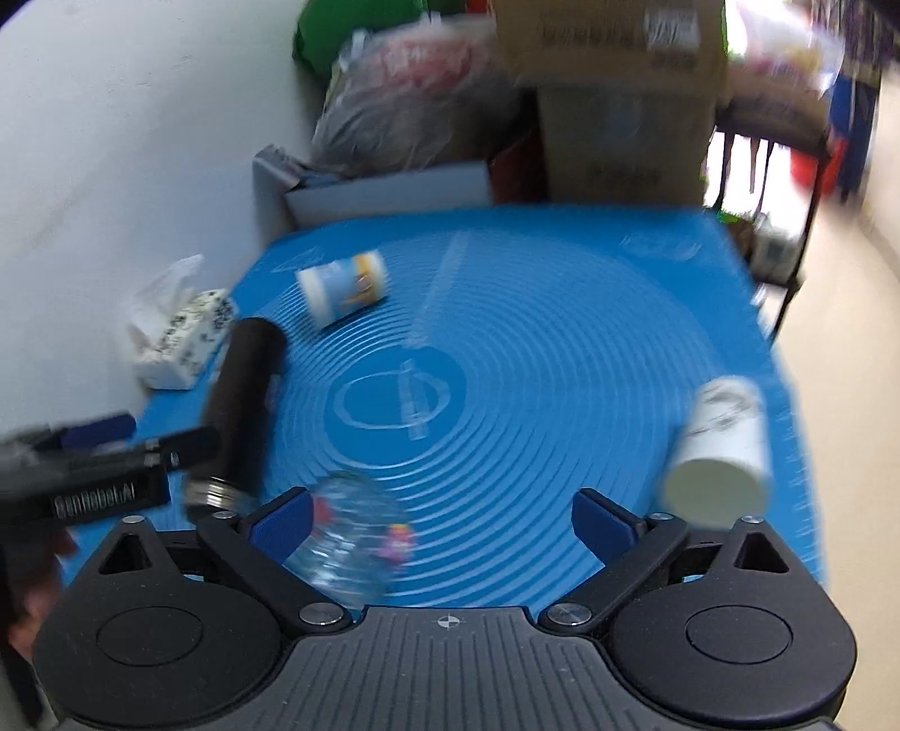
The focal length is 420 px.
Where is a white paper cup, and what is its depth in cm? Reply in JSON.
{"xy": [338, 288], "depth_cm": 40.6}
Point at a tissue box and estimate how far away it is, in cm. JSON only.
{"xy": [173, 364], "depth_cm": 40.3}
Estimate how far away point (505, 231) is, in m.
0.497
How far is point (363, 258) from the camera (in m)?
0.421
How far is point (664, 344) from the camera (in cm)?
32.9
